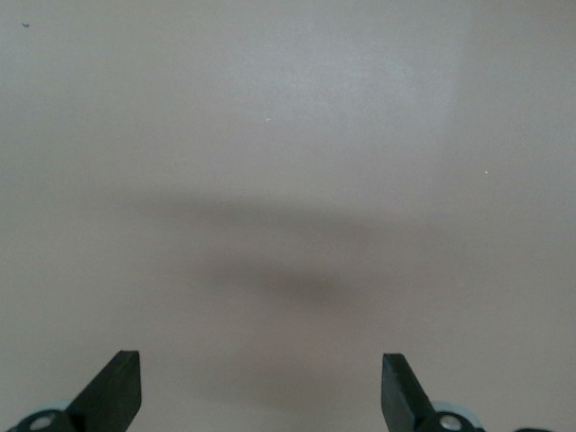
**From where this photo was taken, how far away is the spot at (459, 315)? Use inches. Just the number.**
20.9

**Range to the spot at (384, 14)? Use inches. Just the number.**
18.2

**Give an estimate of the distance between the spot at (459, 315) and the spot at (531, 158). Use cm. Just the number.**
21.5

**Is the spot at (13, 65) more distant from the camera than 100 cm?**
no

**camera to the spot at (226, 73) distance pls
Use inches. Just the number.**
19.0

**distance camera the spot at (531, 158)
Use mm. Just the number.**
490

